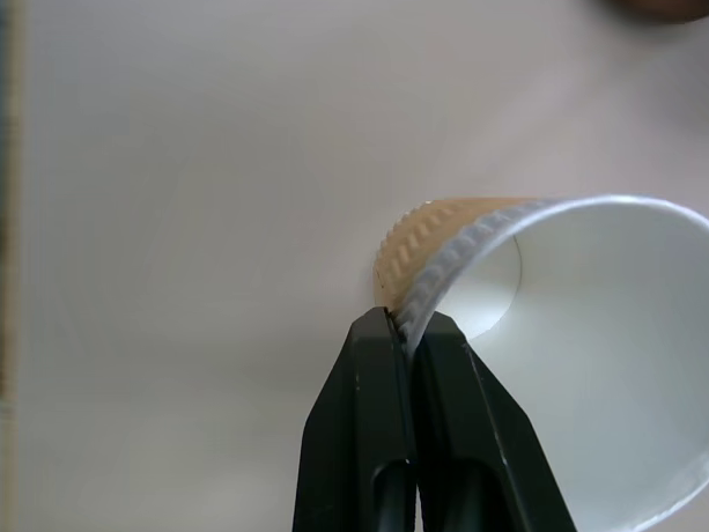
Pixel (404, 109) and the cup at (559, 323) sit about ten centimetres from each other.
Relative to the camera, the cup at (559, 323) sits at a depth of fourteen centimetres.
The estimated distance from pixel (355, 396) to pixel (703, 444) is eight centimetres.
